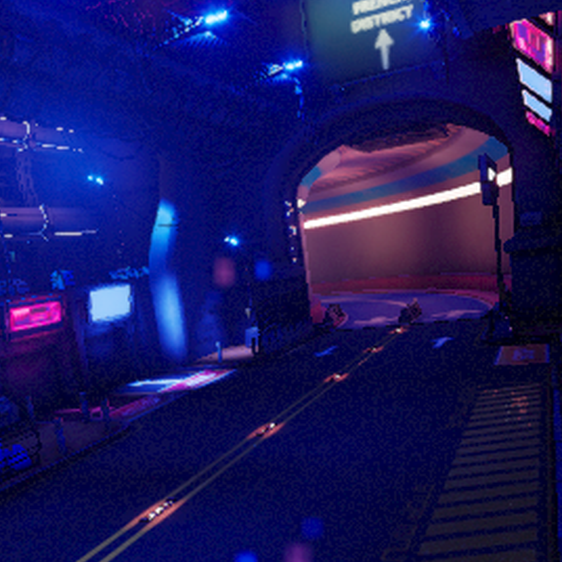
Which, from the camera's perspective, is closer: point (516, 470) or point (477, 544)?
point (477, 544)

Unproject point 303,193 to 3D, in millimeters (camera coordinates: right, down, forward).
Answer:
(1413, -5439, 47200)

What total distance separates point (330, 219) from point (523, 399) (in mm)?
59997

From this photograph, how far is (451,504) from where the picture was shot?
12176 mm

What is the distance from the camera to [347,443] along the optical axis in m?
17.0

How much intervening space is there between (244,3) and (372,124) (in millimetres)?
9088

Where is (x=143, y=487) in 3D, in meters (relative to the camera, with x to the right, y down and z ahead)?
(-3.30, 5.00, 15.38)

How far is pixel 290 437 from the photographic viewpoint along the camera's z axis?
18.3m

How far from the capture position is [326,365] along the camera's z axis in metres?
29.4

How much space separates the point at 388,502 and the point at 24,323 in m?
18.3

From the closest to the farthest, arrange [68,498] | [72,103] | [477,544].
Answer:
[477,544] → [68,498] → [72,103]

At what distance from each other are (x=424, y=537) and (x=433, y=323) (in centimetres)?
2893

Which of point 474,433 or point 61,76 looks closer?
point 474,433

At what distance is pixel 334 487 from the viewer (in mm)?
13834

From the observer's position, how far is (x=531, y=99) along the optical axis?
26.6 m

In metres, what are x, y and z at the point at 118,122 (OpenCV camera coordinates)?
(-6.25, -5.77, 26.82)

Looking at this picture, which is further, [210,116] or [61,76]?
[210,116]

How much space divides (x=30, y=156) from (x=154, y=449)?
23.6 meters

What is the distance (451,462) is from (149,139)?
1862cm

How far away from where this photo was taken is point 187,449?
18.3 m

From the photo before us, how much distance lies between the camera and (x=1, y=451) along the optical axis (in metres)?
17.4

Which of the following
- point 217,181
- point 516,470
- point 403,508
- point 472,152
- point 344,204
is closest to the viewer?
point 403,508

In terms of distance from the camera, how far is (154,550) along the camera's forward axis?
1160 centimetres
